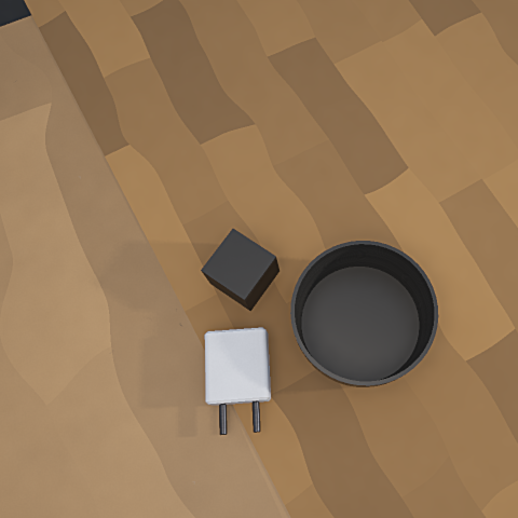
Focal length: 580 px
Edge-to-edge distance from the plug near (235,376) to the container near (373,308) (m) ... 0.017
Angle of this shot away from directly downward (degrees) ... 18
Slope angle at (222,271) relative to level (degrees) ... 0
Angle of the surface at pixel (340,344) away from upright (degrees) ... 90
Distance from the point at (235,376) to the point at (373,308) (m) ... 0.093
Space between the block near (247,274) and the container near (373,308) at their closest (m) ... 0.019
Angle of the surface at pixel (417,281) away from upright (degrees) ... 3
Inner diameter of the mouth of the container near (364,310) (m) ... 0.077
